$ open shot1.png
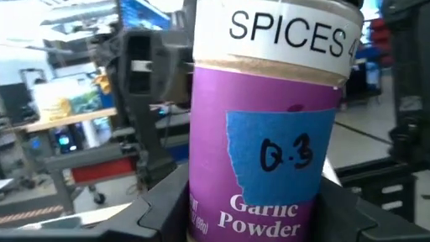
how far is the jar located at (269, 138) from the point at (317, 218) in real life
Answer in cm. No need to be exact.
About 3 cm, straight-line.
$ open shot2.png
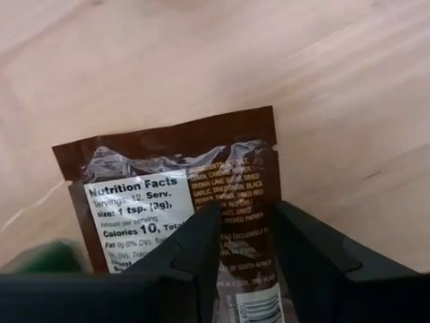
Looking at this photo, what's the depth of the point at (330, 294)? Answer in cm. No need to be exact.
The camera is 6 cm from the point at (330, 294).
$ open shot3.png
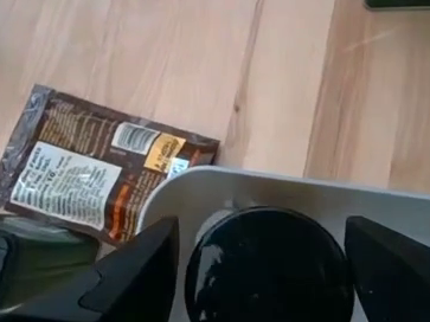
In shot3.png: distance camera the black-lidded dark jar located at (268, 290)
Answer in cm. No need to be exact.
Close to 10 cm.
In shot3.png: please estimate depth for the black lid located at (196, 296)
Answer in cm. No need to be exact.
Close to 10 cm.
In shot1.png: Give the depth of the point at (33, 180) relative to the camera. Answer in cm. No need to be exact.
Its depth is about 359 cm.
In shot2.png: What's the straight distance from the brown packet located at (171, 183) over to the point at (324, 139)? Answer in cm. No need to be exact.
They're about 5 cm apart.
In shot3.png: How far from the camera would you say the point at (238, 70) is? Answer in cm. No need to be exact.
Its depth is about 23 cm.
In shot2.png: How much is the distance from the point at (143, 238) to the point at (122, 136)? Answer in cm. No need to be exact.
Best guess: 4 cm.
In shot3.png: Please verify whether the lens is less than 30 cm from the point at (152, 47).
yes
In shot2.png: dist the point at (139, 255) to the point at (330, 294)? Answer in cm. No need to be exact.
~7 cm
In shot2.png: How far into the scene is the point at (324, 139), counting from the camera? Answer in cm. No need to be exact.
Somewhere near 9 cm.
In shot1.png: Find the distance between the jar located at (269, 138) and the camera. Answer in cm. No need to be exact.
7 cm from the camera.
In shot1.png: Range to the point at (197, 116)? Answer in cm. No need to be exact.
Estimated at 8 cm.
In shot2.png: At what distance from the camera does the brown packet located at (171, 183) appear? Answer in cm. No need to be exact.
It's about 10 cm away.
